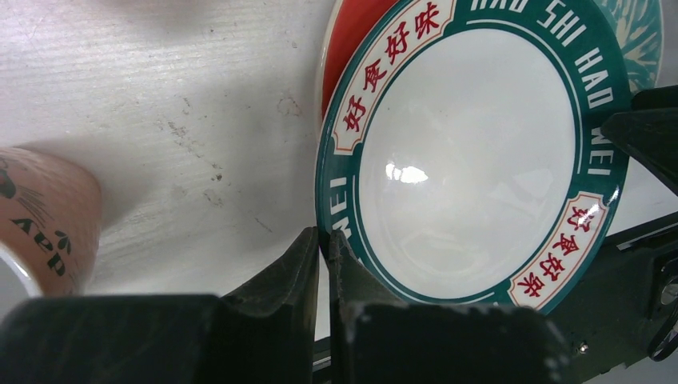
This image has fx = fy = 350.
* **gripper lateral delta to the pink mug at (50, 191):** 8.2 centimetres left
